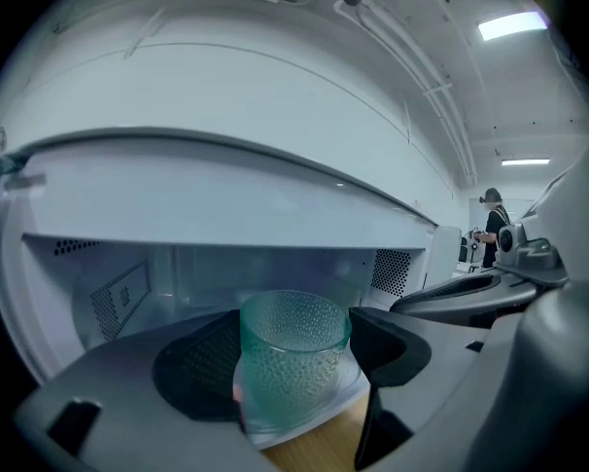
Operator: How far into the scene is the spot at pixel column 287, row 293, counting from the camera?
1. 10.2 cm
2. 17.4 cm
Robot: 1
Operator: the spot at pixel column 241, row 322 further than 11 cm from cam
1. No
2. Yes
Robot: 1
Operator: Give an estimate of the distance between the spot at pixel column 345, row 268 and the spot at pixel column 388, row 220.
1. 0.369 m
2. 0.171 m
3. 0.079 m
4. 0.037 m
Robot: 2
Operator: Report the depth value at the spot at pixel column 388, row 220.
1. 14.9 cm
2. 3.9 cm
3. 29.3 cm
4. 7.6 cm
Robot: 4
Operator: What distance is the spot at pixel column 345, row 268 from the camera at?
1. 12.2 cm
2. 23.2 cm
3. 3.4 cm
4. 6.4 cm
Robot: 2
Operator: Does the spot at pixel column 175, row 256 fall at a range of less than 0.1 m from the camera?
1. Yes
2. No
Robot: 2
